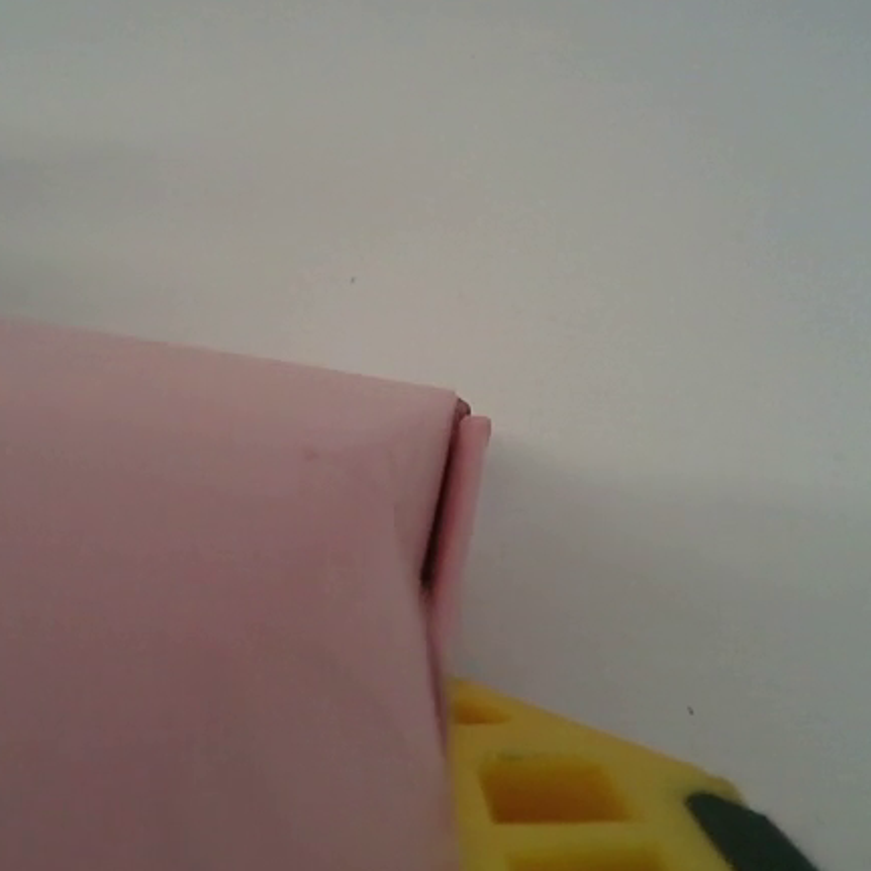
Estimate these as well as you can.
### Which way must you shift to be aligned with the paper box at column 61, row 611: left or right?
left

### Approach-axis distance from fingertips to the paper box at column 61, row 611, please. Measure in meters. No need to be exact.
0.03

